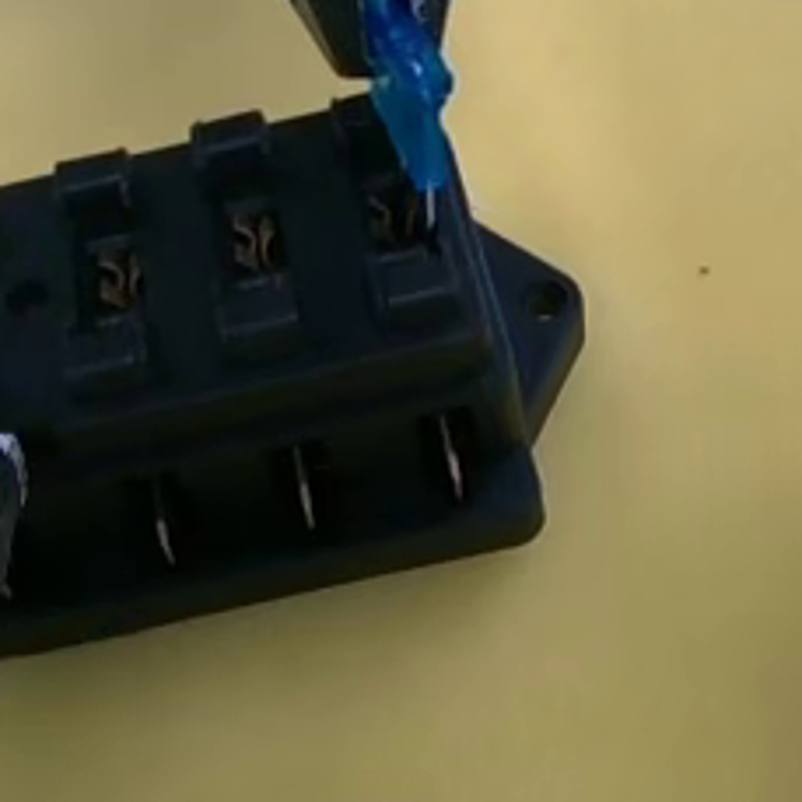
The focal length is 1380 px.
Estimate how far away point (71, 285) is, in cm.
14.2
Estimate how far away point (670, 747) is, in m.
0.132
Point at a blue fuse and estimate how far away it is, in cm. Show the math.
Position in the image: (411, 85)
Endpoints: (404, 9), (424, 197)
Apparent size = sqrt((424 - 404)^2 + (197 - 9)^2) = 189 px
True size ≈ 1.8 cm
Distance = focal length * true size / apparent size = 1380 * 1.8 / 189 = 13.1 cm
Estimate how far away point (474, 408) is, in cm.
13.8
